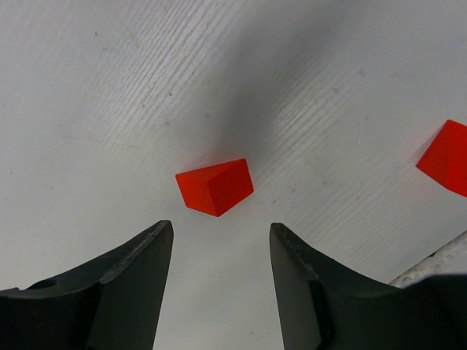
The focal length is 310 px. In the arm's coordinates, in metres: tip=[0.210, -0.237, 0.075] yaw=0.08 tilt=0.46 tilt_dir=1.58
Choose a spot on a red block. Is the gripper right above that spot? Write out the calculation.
Red block: pixel (213, 189)
Spot straight below the gripper: (221, 194)
Gap right in the picture ≈ -0.005 m
Gap up in the picture ≈ 0.003 m
Picture right, in the arm's axes = (cos(yaw), sin(yaw)) = (cos(0.08), sin(0.08)) = (0.997, 0.080)
Picture up, in the arm's axes = (-sin(yaw), cos(yaw)) = (-0.080, 0.997)
Move = gap right × picture right + gap up × picture up = -0.005 × (0.997, 0.080) + 0.003 × (-0.080, 0.997) = (-0.005, 0.003) m
Target = tip + move = (0.210, -0.237) + (-0.005, 0.003) = (0.205, -0.234) m
Distance to move = √((-0.005)² + 0.003²) = 0.006 m
Lined up (within 0.02 m)? 0.006 < 0.02, so yes
